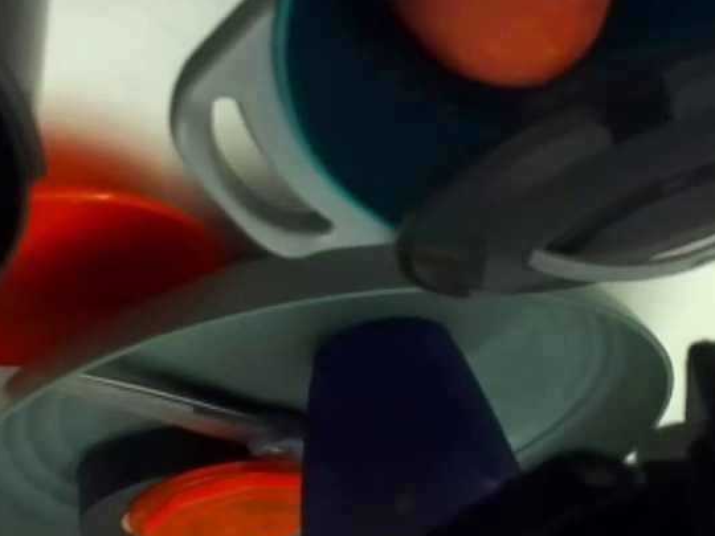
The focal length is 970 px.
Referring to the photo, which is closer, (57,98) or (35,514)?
(57,98)

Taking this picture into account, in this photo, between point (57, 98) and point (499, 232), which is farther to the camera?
point (57, 98)

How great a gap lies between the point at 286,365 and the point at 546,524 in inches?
9.52

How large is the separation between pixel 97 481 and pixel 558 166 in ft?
0.861

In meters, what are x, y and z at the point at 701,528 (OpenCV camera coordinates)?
(0.036, 0.028, 0.097)

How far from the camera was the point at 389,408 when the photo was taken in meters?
0.303

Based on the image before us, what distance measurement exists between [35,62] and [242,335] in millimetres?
176

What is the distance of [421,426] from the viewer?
296mm

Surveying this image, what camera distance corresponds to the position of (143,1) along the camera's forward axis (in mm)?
238

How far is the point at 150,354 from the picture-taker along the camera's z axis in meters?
0.325

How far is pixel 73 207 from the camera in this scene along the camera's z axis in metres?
0.271

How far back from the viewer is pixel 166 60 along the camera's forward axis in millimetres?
253

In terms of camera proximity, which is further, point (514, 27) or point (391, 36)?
point (391, 36)

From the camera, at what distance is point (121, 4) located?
23.8 centimetres

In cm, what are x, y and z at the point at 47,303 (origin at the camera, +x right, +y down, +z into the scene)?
(-8.8, 1.1, 30.5)

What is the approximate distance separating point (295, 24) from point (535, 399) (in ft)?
0.839

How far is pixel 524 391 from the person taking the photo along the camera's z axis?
378 mm

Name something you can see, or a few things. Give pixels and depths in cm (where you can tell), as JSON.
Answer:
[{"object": "raised knob", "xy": [695, 204]}, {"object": "lid", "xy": [683, 148], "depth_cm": 14.9}]
